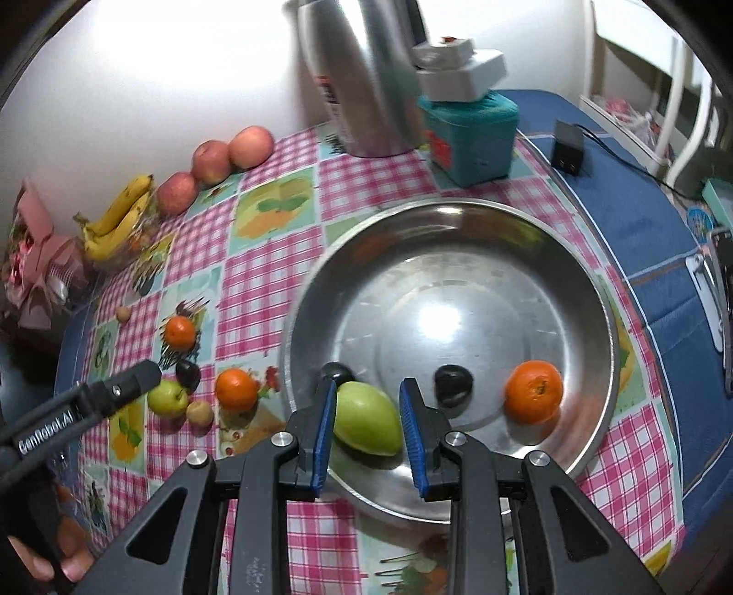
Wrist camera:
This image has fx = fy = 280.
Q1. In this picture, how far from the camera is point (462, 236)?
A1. Roughly 216 mm

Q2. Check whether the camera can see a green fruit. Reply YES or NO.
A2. YES

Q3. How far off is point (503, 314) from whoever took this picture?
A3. Roughly 193 mm

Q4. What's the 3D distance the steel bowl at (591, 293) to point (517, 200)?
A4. Roughly 128 mm

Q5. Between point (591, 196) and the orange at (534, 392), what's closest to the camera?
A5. The orange at (534, 392)

